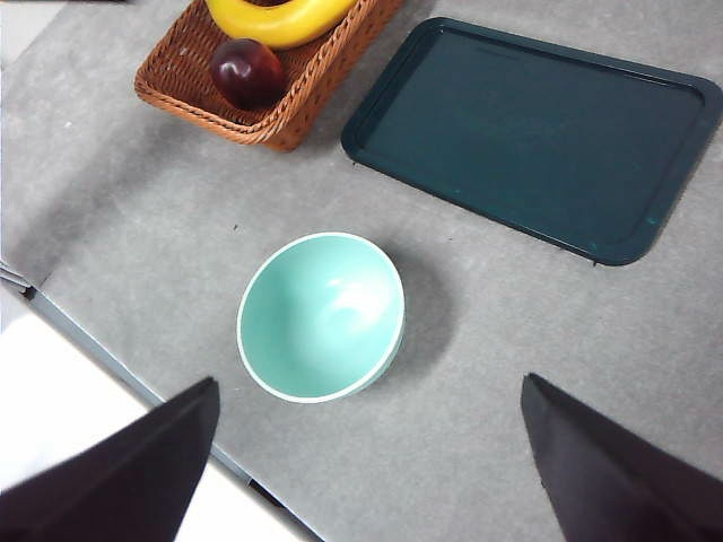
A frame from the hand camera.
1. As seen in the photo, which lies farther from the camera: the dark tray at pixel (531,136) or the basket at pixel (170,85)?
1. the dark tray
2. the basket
2
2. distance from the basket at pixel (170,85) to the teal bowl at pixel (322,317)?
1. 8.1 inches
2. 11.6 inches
2
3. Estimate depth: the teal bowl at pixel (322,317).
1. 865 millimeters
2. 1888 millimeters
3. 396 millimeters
3
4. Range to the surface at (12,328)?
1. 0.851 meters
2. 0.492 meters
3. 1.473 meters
2
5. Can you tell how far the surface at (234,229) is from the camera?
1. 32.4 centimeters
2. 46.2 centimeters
2
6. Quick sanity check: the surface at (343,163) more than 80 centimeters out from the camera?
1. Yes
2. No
2
